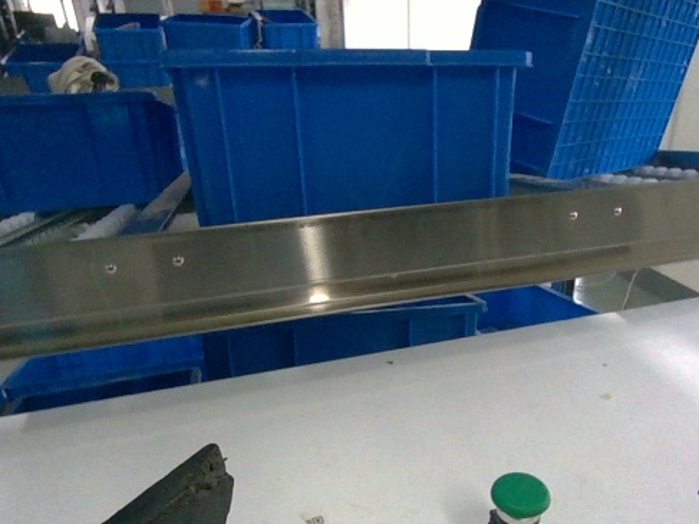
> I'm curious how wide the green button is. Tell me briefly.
A grasp on the green button requires a jaw opening of about 1.4in.
